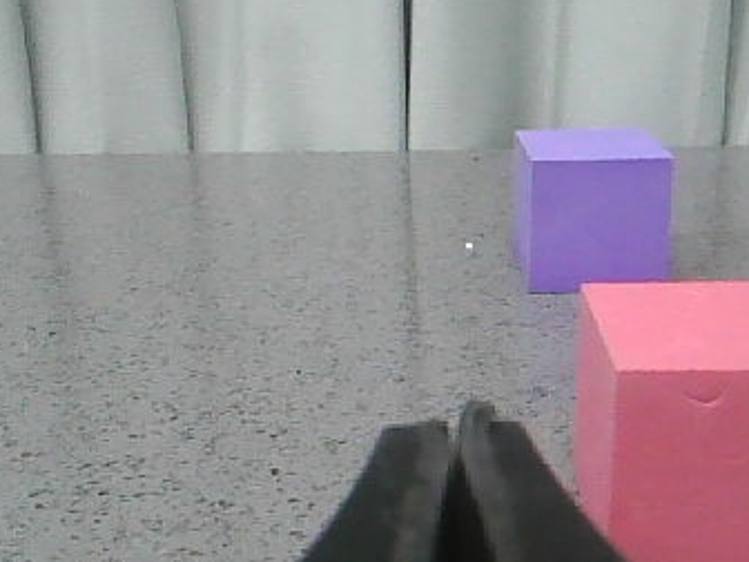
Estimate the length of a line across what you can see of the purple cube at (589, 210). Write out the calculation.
True size ≈ 6.4 cm
Endpoints: (518, 210), (669, 210)
Size in pixels = 669 - 518 = 151 px
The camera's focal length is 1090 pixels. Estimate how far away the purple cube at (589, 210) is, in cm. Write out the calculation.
Depth = focal length * true size / size in pixels = 1090 * 6.4 / 151 = 46.2 cm
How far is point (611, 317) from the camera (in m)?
0.29
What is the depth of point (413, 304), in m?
0.46
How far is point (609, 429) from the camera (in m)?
0.27
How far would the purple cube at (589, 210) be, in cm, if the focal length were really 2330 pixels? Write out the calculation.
Depth = focal length * true size / size in pixels = 2330 * 6.4 / 151 = 98.8 cm
